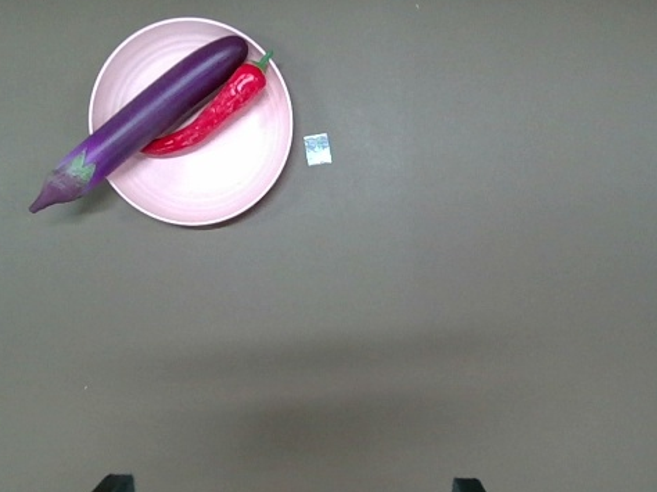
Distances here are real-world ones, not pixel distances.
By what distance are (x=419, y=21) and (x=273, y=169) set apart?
0.209 m

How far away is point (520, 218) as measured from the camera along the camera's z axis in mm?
555

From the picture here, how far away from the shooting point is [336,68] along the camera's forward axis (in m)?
0.554

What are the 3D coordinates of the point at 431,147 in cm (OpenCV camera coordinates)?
(10.5, -9.9, 55.5)

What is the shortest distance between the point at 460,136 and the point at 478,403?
28.0 centimetres

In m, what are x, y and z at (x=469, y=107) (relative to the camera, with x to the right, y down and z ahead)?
(0.142, -0.140, 0.553)

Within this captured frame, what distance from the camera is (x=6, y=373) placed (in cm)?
56.0

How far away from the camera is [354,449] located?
560mm

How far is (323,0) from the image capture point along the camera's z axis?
21.78 inches

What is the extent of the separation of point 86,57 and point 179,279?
0.242 m

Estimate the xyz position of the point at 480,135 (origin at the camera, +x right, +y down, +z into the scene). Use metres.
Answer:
(0.154, -0.112, 0.554)

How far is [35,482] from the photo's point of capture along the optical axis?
0.562m

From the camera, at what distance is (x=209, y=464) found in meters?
0.560

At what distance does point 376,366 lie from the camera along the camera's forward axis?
55.8 centimetres

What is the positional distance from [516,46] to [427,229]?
0.666ft

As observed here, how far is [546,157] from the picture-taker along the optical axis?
55.4 cm

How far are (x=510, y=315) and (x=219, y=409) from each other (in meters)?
0.322

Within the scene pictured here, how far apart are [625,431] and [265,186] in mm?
461
